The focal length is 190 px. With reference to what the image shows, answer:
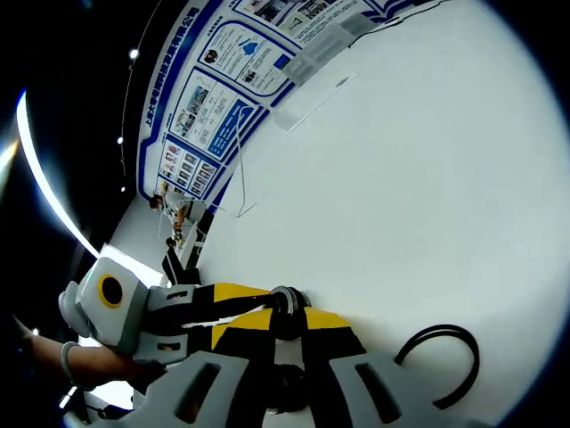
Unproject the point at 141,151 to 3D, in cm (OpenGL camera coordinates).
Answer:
(-274.2, 129.7, -253.2)

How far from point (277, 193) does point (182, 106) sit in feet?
8.58

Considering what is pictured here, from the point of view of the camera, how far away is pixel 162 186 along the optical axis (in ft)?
10.71

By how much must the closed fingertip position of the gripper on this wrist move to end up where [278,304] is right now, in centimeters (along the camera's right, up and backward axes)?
(-1.2, 0.0, -0.5)

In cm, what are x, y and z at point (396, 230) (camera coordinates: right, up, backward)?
(6.8, -0.6, -10.5)

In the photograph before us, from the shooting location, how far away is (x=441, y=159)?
92 mm

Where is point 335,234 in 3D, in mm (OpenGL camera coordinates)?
(38, -12, -150)

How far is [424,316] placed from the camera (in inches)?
2.59

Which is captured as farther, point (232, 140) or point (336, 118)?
point (232, 140)

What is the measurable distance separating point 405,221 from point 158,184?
4.23m

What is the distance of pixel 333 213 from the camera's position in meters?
0.16

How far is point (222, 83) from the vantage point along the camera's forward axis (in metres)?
1.67

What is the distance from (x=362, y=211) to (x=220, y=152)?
282.3 centimetres

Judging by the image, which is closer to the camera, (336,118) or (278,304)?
(278,304)

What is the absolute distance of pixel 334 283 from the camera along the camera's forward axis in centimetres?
12.7

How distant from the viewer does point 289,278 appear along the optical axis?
0.561 feet

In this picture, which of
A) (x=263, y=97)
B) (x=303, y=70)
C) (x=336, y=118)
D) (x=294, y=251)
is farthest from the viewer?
(x=263, y=97)

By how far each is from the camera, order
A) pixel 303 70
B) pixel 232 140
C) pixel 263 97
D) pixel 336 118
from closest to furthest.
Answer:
pixel 336 118 < pixel 303 70 < pixel 263 97 < pixel 232 140

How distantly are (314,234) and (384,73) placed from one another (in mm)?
284

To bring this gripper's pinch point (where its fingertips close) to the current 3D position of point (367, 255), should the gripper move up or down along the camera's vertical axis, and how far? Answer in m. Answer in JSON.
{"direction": "up", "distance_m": 0.039}

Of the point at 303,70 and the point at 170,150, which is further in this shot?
the point at 170,150

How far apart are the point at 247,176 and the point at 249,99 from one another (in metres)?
1.85

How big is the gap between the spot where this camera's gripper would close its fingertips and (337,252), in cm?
5.2

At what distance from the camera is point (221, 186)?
10.350 ft

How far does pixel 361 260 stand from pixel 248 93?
7.578 ft

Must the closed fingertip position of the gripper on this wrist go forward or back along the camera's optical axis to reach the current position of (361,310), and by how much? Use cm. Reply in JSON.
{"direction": "back", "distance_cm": 2.7}

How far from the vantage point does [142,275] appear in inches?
127.71
